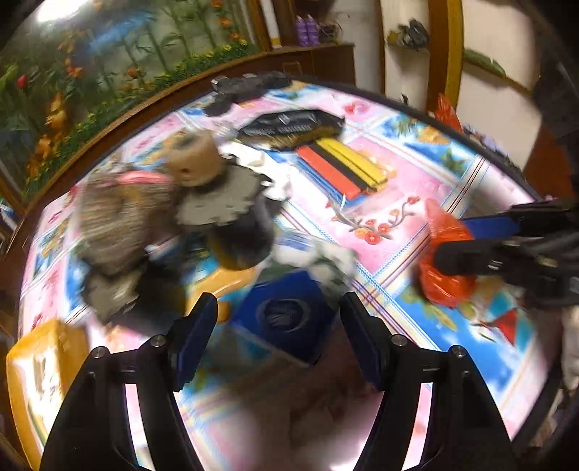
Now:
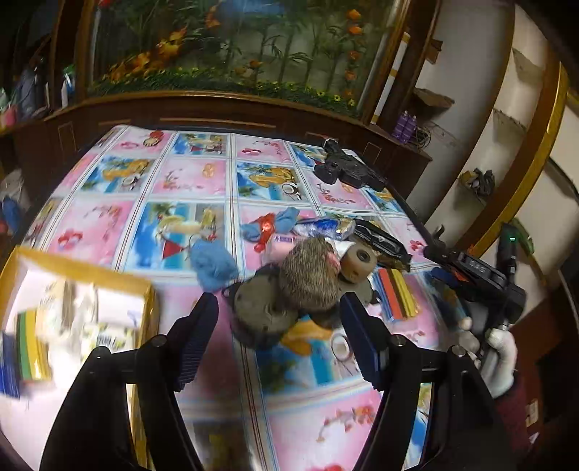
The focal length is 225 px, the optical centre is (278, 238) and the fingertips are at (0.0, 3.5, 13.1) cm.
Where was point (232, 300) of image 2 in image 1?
[86, 296]
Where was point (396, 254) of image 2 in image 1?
[314, 123]
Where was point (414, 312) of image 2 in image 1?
[381, 177]
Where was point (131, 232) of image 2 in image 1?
[64, 284]
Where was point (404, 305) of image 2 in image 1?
[360, 176]
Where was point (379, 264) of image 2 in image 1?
[296, 146]
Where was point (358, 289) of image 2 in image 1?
[231, 187]
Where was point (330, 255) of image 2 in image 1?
[127, 177]
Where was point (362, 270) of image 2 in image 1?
[186, 161]
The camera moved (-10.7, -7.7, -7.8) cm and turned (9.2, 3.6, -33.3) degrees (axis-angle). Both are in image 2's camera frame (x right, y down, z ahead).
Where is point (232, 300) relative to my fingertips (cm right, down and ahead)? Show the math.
In image 1: (86, 296)
Lens distortion: too large to triangulate
Estimated depth: about 18.1 cm
Right of the camera: about -3.8 cm
Down from the camera: about 5.2 cm
Offset = (right, down, depth) - fingertips = (-3.8, 5.2, 18.1) - (0.0, 3.5, 13.1) = (-3.8, 1.7, 5.0) cm
Between the fingers? no
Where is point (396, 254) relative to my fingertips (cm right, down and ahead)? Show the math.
In image 1: (314, 123)
Lens distortion: too large to triangulate
Estimated depth: about 31.7 cm
Right of the camera: about 18.6 cm
Down from the camera: about 2.4 cm
Offset = (right, down, depth) - fingertips = (18.6, 2.4, 31.7) - (0.0, 3.5, 13.1) = (18.6, -1.1, 18.6) cm
Between the fingers? no
